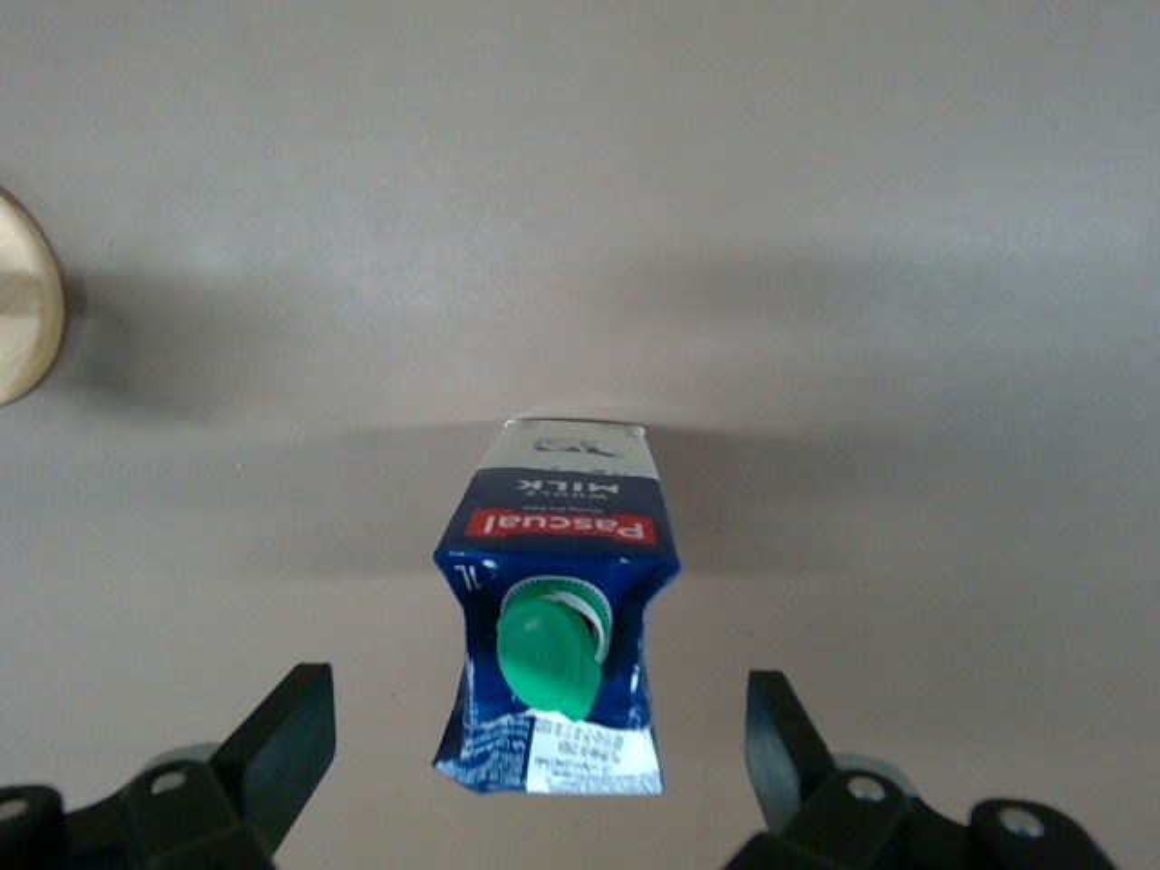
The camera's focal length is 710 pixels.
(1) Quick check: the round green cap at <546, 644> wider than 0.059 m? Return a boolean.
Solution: false
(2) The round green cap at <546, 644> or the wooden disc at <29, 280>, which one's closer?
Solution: round green cap
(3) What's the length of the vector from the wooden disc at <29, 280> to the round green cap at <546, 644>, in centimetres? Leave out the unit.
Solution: 35.2
